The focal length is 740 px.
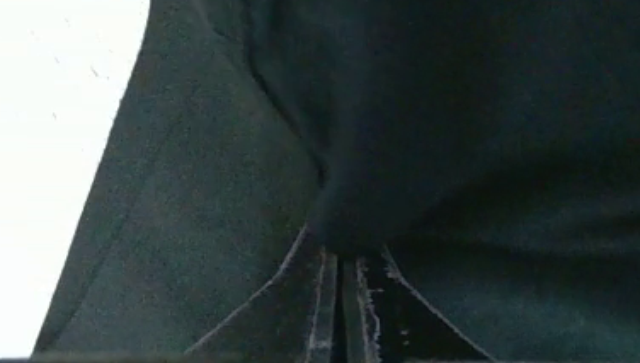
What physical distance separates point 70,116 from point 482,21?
0.098 metres

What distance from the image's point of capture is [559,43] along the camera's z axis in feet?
0.437

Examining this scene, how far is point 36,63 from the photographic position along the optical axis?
17.6cm

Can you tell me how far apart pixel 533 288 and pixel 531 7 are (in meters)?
0.054

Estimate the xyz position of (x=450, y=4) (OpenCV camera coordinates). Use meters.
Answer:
(0.025, -0.034, 0.138)

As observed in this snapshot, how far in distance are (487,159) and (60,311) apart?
111mm

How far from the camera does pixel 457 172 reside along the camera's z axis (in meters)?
0.142

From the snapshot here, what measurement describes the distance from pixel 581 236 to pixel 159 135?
0.304 ft

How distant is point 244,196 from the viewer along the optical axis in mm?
161

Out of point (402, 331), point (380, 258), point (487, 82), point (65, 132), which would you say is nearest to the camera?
point (402, 331)

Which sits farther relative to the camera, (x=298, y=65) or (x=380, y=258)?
(x=298, y=65)

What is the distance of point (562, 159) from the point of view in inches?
5.36

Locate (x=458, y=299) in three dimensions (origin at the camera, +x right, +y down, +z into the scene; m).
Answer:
(0.028, 0.023, 0.147)

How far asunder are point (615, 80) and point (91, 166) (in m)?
0.117

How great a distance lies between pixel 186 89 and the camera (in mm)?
163

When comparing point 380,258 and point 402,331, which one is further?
point 380,258

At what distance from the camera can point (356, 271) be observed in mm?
111

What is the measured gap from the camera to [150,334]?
175 mm

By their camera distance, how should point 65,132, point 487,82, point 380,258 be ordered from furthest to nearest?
point 65,132 → point 487,82 → point 380,258

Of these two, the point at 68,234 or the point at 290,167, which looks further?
the point at 68,234

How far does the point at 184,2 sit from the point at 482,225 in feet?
0.258

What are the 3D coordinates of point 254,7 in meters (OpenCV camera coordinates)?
(-0.013, -0.036, 0.150)

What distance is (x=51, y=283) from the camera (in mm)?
185
